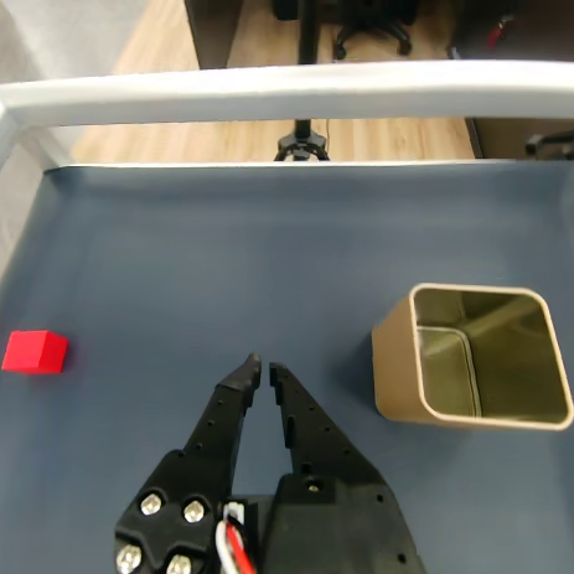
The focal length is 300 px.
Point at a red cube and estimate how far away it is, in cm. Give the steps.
Pixel: (36, 352)
Edge pixels: (34, 331), (34, 373)
Apparent size = 373 - 331 = 42 px
Actual size ≈ 3.6 cm
Distance from the camera = focal length × actual size / apparent size = 300 × 3.6 / 42 = 25.7 cm
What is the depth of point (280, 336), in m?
0.27
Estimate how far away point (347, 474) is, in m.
0.09
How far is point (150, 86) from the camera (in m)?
0.29
